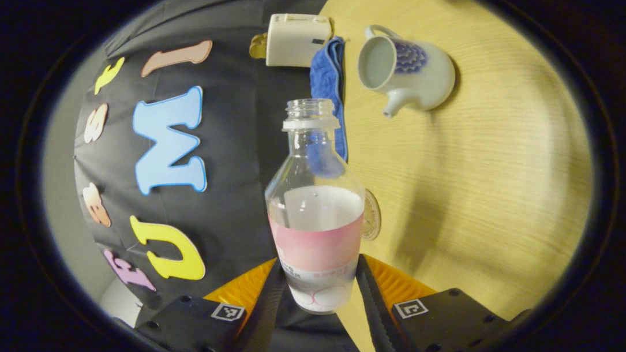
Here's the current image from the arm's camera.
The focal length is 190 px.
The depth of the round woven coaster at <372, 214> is twenty-nine centimetres.
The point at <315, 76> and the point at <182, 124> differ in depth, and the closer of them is the point at <315, 76>.
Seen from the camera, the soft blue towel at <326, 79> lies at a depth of thirty-seven centimetres.
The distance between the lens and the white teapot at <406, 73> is eleven centimetres.
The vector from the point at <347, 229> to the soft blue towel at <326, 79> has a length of thirty-nine centimetres.
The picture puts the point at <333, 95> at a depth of thirty-seven centimetres.
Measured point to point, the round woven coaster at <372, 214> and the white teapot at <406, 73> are twenty-five centimetres apart.
